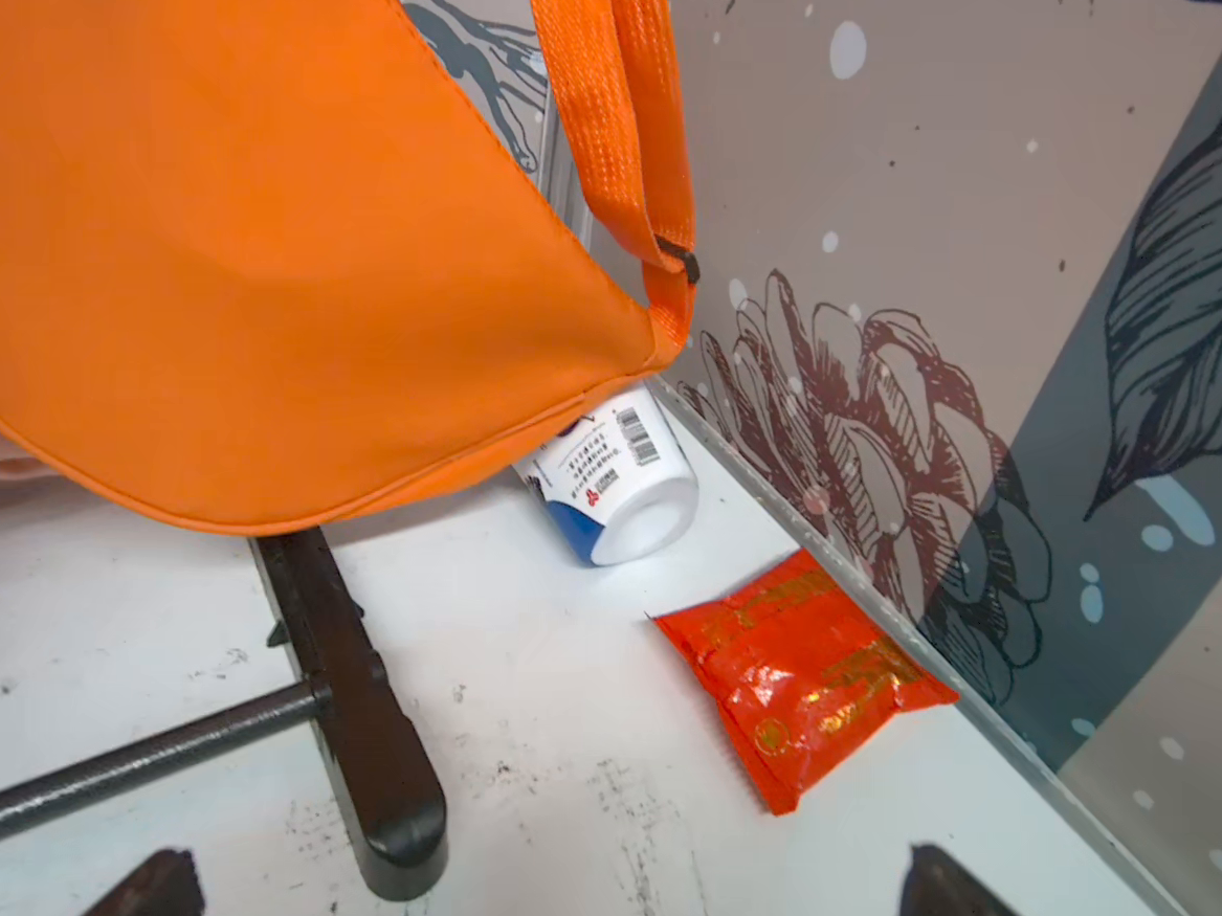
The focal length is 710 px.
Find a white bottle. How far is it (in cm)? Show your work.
Position in the image: (611, 477)
Endpoints: (559, 527), (678, 442)
Span in pixels = √((678 − 559)² + (527 − 442)²) = 146 px
Real span ≈ 6.2 cm
Depth = focal length × real span / span in pixels = 710 × 6.2 / 146 = 30.2 cm
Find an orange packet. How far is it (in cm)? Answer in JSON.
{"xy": [806, 678], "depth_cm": 27.1}
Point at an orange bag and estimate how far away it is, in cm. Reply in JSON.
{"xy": [102, 125], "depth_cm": 17.3}
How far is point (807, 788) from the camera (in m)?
0.26
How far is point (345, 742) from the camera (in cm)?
22.6
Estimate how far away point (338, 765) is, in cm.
22.1
